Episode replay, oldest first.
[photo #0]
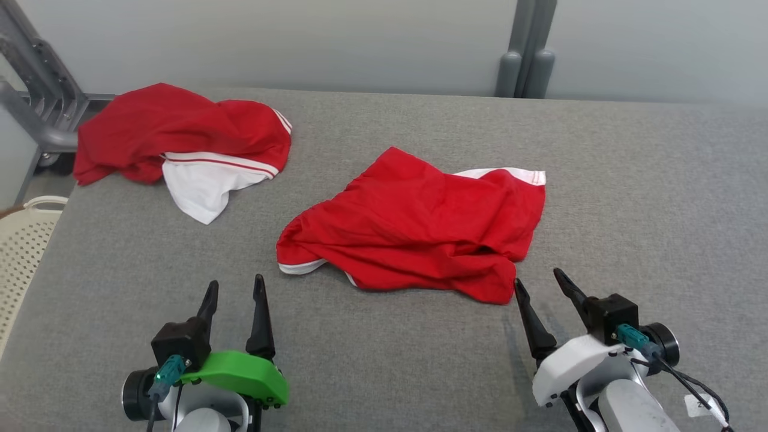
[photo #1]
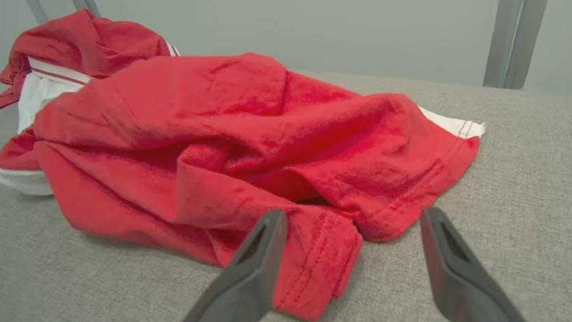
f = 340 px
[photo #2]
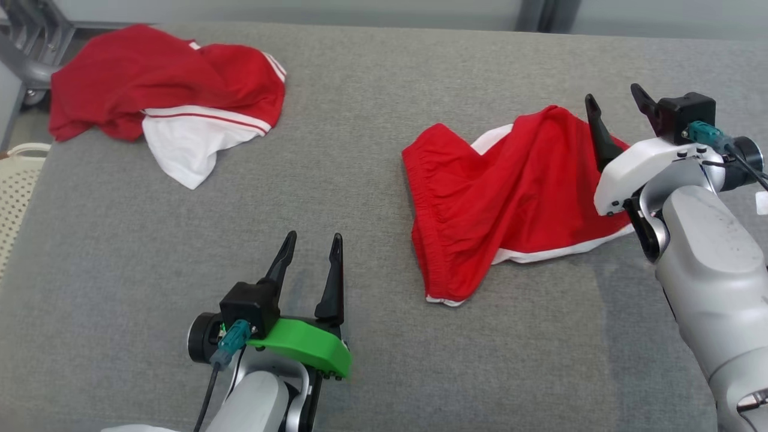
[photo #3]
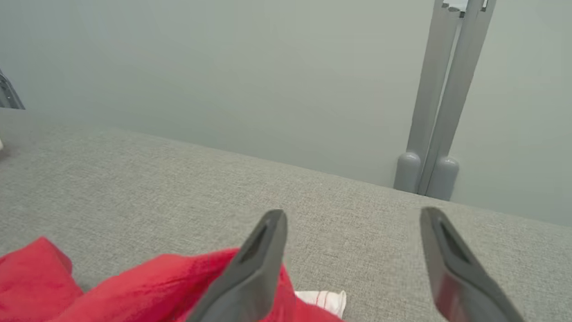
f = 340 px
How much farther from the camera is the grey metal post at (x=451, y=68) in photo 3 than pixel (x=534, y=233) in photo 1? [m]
0.31 m
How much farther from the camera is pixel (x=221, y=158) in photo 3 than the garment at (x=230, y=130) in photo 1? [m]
0.20 m
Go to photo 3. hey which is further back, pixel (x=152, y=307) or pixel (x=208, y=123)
pixel (x=208, y=123)
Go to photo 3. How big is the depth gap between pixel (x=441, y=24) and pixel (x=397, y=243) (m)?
0.21 m
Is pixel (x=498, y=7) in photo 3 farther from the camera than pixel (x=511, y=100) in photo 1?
yes
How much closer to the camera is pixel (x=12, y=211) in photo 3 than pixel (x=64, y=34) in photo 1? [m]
0.13 m
